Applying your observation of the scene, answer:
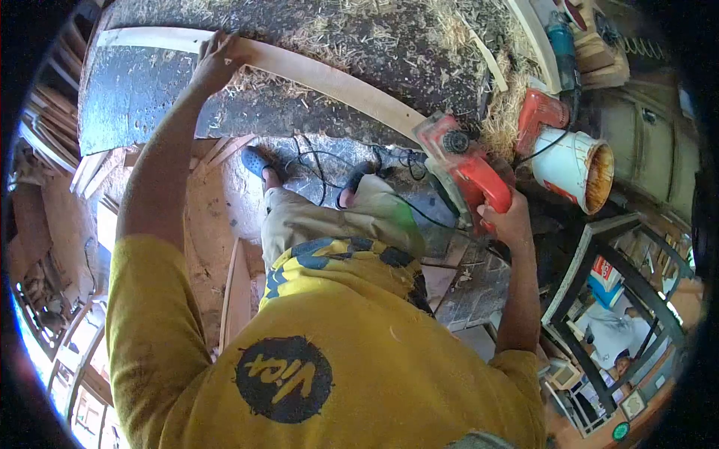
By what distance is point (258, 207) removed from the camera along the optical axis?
4.002 ft

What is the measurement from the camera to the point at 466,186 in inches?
13.51

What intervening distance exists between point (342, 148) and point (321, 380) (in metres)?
1.11

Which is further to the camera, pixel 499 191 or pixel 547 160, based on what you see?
pixel 547 160

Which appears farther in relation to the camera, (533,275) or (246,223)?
(246,223)

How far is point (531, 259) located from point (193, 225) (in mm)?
1653

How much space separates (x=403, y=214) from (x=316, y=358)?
0.49 metres

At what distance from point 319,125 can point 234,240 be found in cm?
117.1

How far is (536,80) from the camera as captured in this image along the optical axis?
355 mm

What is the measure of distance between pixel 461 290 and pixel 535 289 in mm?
1628

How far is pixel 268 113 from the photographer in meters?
0.39

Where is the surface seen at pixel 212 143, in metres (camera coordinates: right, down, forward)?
(-0.800, -0.450, 1.012)

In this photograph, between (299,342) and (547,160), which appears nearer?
(299,342)

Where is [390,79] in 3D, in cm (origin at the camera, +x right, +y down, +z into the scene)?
(6.0, -28.0, 37.5)

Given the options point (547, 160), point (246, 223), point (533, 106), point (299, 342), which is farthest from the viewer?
point (246, 223)

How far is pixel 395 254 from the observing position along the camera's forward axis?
0.50 metres

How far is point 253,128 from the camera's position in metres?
0.40

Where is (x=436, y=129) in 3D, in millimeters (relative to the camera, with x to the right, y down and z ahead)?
(135, -169, 362)

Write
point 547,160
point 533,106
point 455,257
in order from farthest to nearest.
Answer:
1. point 455,257
2. point 547,160
3. point 533,106

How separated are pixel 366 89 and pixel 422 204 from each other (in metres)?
0.97

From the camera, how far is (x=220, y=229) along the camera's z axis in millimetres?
1265

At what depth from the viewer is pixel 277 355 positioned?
153 millimetres

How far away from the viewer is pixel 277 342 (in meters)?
0.17
